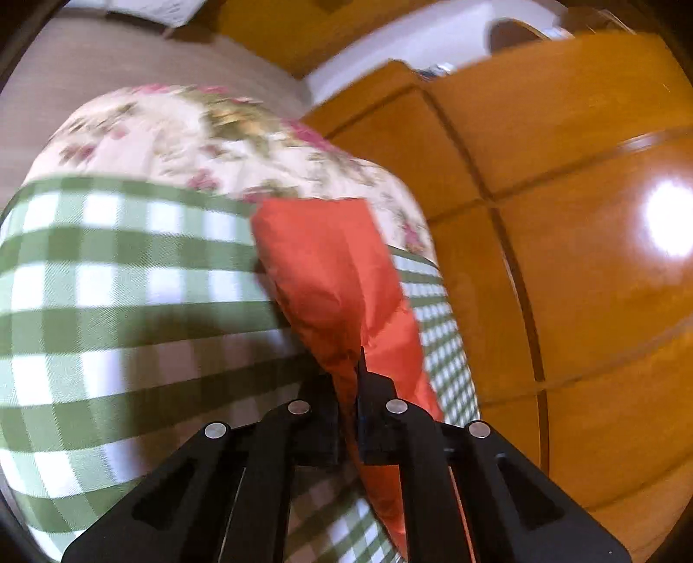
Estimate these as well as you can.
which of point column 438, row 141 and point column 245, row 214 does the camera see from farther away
Point column 438, row 141.
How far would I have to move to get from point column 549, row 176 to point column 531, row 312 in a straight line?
31.3 cm.
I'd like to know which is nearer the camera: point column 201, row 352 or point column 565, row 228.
Point column 201, row 352.
